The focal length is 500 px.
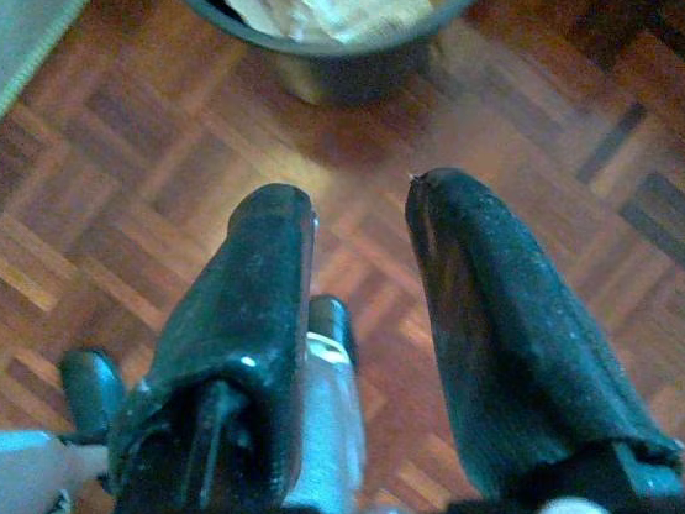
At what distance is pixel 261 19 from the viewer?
0.486 m

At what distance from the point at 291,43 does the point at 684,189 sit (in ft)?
1.823

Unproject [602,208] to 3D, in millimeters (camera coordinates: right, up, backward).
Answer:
(349, 65, -655)

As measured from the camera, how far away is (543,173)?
657mm

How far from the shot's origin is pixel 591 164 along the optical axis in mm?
654

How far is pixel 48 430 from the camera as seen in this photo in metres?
0.697

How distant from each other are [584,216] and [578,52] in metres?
0.219

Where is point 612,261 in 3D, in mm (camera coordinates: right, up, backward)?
(363, -6, -654)

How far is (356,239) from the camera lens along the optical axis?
0.670 m

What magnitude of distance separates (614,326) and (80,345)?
2.398 feet

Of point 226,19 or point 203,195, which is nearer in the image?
point 226,19

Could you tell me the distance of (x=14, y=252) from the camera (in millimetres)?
699

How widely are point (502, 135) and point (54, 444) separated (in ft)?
2.007

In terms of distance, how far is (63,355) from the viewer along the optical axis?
0.683 metres

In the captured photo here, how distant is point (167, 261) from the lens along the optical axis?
685mm

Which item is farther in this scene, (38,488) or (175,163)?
(175,163)

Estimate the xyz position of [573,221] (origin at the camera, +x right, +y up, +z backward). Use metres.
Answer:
(0.310, 0.047, -0.657)

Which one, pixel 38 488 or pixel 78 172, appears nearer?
pixel 38 488

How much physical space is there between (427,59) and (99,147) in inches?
18.18

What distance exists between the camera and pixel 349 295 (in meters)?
0.670

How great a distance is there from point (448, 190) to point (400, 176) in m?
0.597
